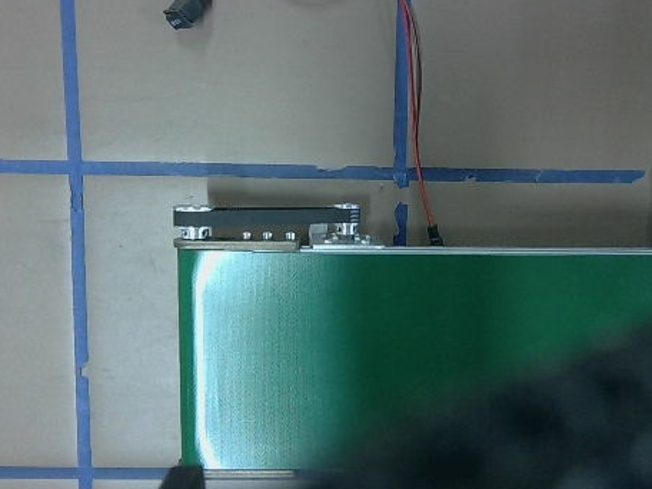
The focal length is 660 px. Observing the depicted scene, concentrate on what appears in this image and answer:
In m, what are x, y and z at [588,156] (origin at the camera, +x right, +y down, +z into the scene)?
(0.197, -0.066, 0.491)

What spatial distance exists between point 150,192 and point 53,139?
79 mm

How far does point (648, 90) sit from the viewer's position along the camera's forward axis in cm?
48.4

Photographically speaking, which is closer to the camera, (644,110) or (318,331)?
(318,331)

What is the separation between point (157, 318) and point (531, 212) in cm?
29.5

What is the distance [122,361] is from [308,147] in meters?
0.216

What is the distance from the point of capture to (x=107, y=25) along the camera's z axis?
0.479 metres

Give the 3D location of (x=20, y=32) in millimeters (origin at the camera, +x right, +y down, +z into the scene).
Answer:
(-218, -152, 480)

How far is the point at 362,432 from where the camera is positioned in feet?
1.454

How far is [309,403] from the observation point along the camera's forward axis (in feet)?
1.447

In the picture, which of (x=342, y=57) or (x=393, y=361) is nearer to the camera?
(x=393, y=361)

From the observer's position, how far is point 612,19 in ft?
1.563

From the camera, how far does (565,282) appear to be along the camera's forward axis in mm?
427

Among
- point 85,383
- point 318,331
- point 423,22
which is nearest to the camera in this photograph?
point 318,331

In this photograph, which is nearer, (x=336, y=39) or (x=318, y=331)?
(x=318, y=331)

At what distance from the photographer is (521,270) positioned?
0.426 m

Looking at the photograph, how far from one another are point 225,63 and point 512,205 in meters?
0.237

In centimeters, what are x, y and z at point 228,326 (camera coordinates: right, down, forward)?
(-6.3, 5.3, 43.4)

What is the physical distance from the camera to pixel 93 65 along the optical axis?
48.3cm

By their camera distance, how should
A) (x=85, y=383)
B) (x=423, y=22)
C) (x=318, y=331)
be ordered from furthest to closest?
1. (x=85, y=383)
2. (x=423, y=22)
3. (x=318, y=331)

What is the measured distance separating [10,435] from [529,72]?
18.98 inches

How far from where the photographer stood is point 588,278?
42.6 cm

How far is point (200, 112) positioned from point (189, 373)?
0.616 ft
